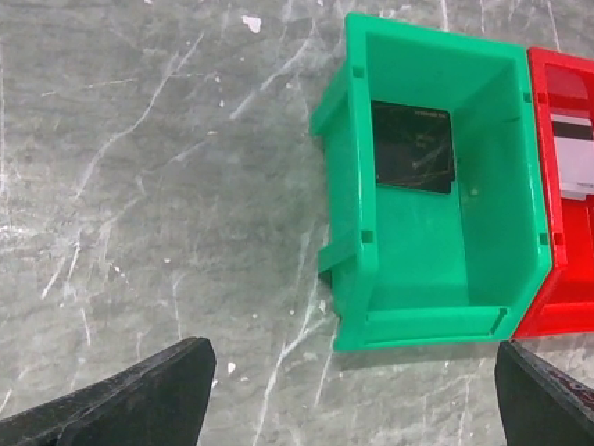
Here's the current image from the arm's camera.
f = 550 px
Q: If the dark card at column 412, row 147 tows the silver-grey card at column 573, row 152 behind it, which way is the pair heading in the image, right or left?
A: Left.
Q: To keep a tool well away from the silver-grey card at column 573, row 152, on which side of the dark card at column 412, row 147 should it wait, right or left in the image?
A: Left.
